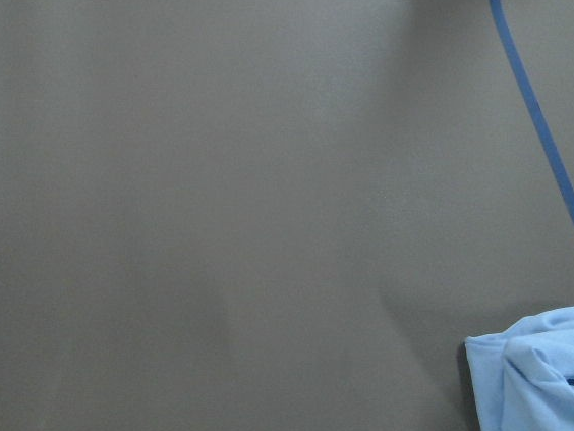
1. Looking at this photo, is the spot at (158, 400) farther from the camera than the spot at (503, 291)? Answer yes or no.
No.
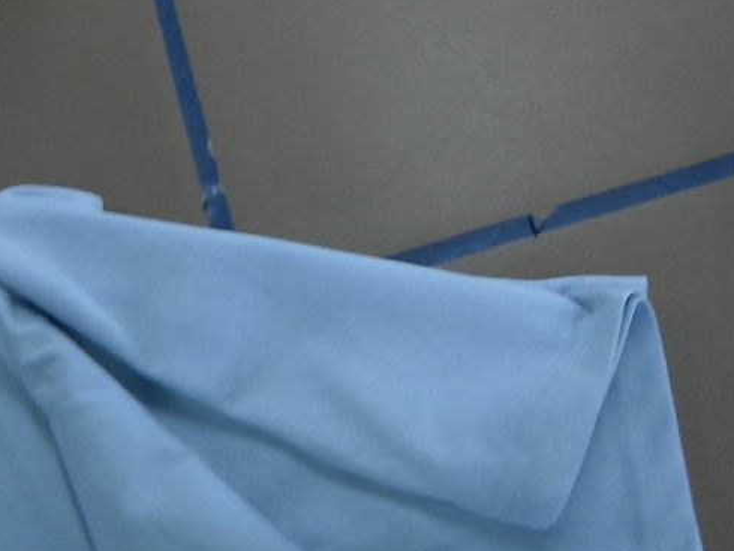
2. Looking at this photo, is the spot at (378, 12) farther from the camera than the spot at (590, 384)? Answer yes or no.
Yes.
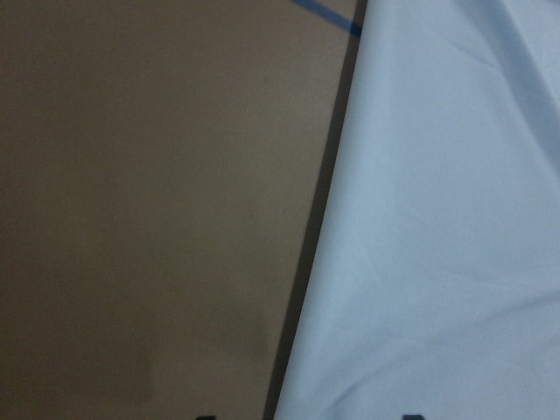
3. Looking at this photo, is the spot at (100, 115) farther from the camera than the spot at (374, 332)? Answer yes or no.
No.
